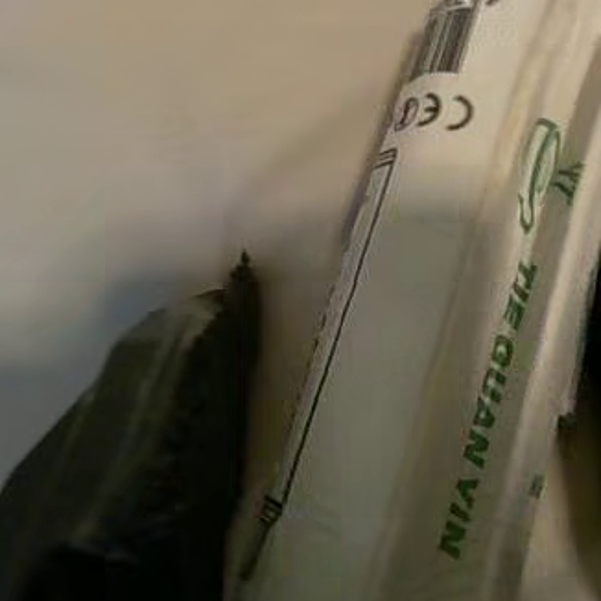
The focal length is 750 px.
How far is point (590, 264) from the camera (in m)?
0.09
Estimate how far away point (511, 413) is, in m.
0.08
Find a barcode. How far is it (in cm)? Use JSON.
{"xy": [441, 50], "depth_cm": 9.5}
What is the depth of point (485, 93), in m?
0.09
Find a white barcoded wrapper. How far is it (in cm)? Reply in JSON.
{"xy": [380, 574], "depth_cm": 7.3}
